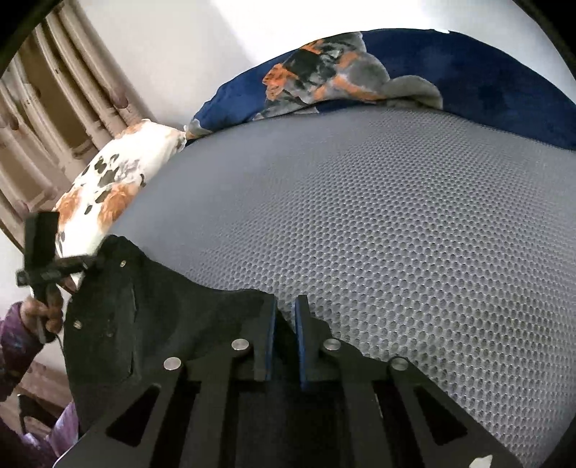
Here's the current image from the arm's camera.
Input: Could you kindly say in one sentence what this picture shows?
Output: The picture shows a grey textured surface bordered by patterned fabric, with a black shape dotted with pale round spots in front and someone's hand holding a dark object at the left.
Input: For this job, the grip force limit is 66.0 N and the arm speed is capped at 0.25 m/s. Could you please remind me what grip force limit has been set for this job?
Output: The grip force limit is 66.0 N.
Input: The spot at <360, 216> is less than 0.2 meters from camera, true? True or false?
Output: true
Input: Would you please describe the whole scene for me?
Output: A wide grey surface with a fine, regular texture fills much of the view, with dark blue patterned fabric along its far edge and pale fabric with an orange and black pattern to the left. A black, fabric-like shape with small round pale spots lies across the bottom. At the far left, a hand with a purple sleeve holds a dark object in front of beige curtains.
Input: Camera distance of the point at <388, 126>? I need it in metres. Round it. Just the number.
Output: 0.22
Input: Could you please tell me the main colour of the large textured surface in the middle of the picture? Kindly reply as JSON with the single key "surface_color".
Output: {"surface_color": "grey"}
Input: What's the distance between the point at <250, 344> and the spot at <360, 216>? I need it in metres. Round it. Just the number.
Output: 0.12
